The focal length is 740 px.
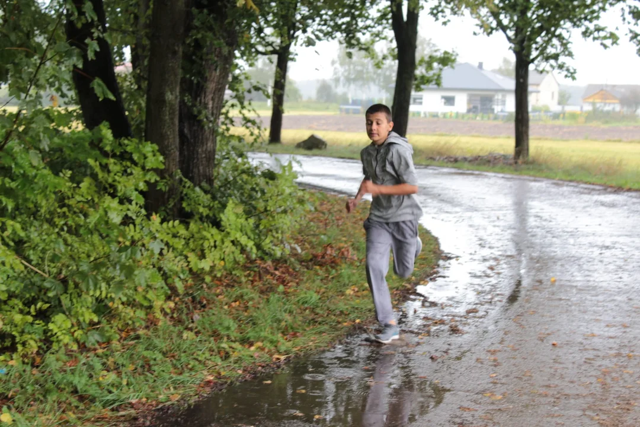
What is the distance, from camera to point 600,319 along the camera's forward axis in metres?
6.81

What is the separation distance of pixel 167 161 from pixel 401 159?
301 centimetres

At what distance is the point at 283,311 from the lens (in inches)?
271

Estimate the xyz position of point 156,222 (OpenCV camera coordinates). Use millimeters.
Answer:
(-1454, 81, 6574)

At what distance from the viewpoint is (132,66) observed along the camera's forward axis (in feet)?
33.1

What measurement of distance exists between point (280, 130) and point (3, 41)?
27.8m

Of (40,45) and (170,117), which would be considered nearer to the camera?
(40,45)

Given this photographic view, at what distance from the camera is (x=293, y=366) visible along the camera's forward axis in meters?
5.64

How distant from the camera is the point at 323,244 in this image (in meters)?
9.59

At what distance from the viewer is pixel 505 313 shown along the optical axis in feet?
23.3

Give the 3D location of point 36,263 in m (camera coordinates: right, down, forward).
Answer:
(-2.18, 0.38, 5.69)

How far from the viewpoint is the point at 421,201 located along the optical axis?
1595cm

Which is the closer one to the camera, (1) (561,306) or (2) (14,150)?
(2) (14,150)

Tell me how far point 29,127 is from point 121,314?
161 centimetres

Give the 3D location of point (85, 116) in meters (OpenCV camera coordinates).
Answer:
(-2.63, -1.08, 8.29)

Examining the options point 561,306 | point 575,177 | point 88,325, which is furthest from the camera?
point 575,177

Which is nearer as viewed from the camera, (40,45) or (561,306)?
(40,45)

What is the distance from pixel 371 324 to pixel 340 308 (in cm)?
47

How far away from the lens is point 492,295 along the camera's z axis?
7.84 meters

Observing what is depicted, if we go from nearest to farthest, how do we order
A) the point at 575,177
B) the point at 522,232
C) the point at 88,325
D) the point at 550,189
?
the point at 88,325
the point at 522,232
the point at 550,189
the point at 575,177

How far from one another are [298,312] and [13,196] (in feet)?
8.88

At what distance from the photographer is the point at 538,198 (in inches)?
637

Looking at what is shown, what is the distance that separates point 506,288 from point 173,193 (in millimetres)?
3796
